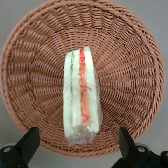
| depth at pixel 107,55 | 26.4 cm |
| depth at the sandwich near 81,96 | 18.9 cm |
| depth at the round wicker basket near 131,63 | 26.4 cm |
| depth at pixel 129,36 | 23.1 cm |
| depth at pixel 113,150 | 25.9 cm |
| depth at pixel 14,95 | 26.9 cm |
